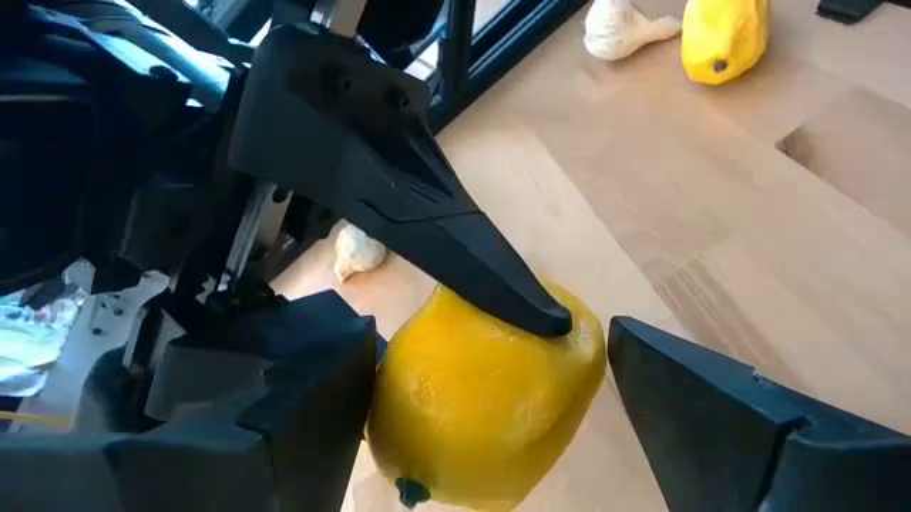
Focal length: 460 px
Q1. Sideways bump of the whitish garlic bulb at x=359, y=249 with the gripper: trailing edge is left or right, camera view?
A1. Right

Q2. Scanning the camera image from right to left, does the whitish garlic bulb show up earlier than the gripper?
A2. No

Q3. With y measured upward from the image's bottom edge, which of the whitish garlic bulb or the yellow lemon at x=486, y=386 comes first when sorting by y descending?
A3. The whitish garlic bulb

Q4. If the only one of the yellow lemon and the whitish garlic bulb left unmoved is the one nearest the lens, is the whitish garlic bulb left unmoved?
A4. No

